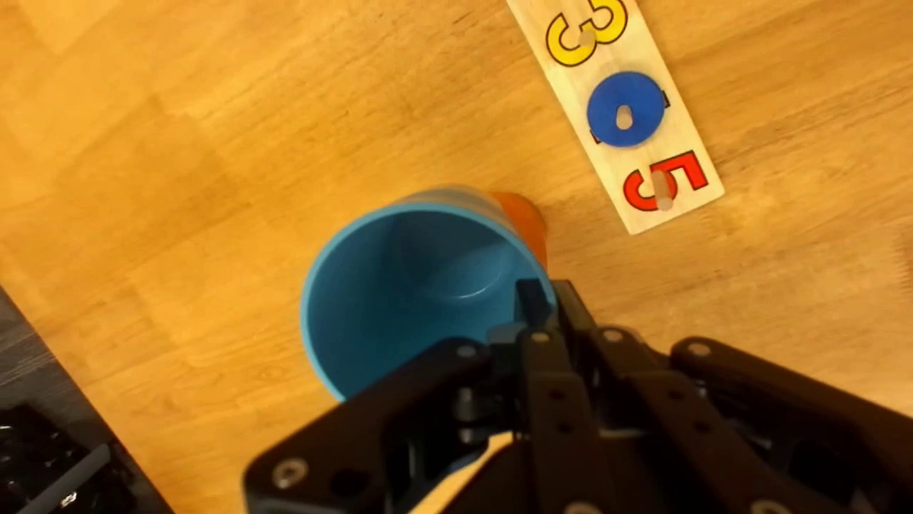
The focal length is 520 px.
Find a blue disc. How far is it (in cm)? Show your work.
Position in the image: (628, 93)
Edges: (591, 93), (658, 126)
Size in the image = √((658 - 591)² + (126 - 93)²) = 75 px
Actual size ≈ 3.8 cm
Depth = focal length × actual size / size in the image = 520 × 3.8 / 75 = 26.3 cm
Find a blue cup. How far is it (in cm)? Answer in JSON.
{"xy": [424, 293], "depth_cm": 24.1}
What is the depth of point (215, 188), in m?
0.38
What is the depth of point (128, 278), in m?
0.44
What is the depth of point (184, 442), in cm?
50.4
